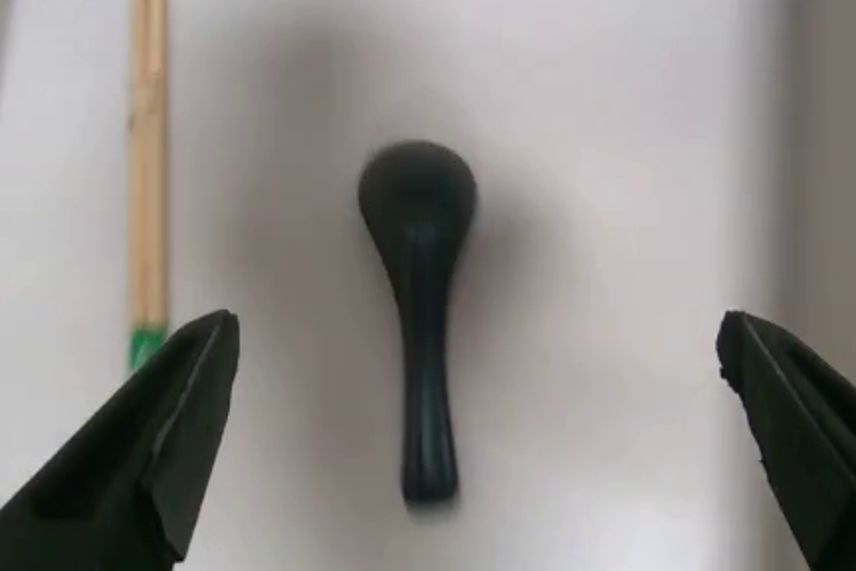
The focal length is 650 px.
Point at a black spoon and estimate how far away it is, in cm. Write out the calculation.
Pixel: (419, 189)
Edge pixels: (417, 141), (417, 502)
Apparent size = 502 - 141 = 361 px
Actual size ≈ 14.6 cm
Distance = focal length · actual size / apparent size = 650 · 14.6 / 361 = 26.3 cm
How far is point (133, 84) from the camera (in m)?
0.266
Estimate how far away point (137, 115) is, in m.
0.265
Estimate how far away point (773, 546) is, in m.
0.256
